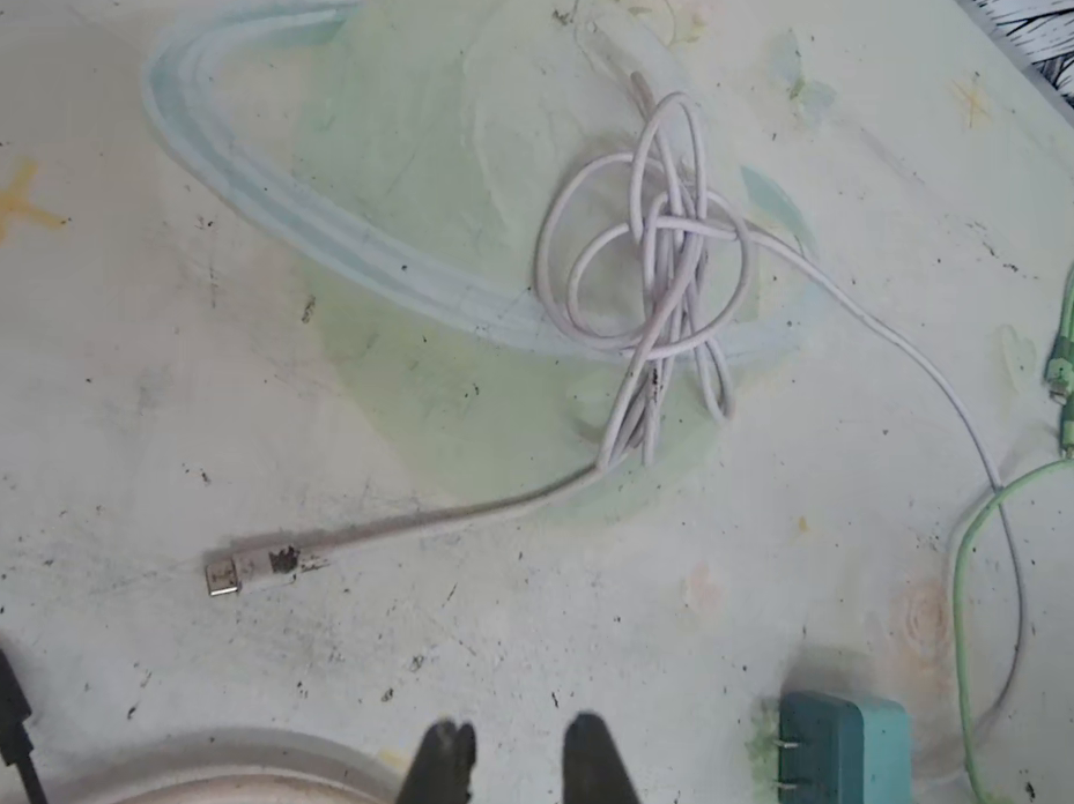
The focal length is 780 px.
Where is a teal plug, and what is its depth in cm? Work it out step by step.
Location: (843, 737)
Edge pixels: (778, 763), (910, 763)
Size in pixels = 910 - 778 = 132 px
Actual size: about 5.0 cm
Depth = focal length * actual size / size in pixels = 780 * 5.0 / 132 = 29.5 cm
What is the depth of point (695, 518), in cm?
29.3
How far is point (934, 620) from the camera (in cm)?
35.5
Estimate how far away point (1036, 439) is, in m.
0.421
